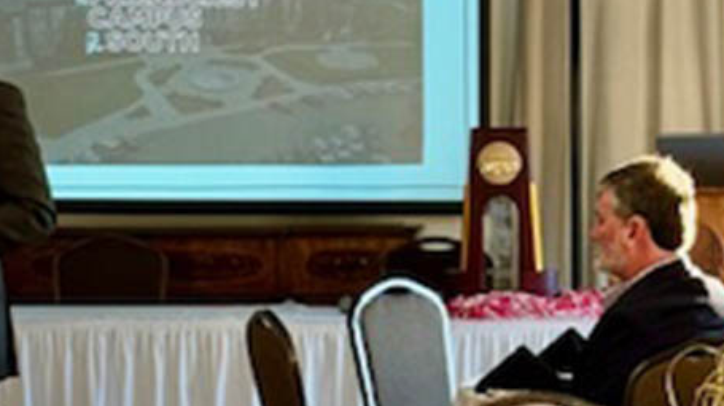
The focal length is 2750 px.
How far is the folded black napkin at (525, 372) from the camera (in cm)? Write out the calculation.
Opposite edges: (474, 385), (566, 385)
Real span: about 22.3 cm
Span in pixels = 566 - 474 = 92 px
Depth = focal length * real span / span in pixels = 2750 * 22.3 / 92 = 666.6 cm
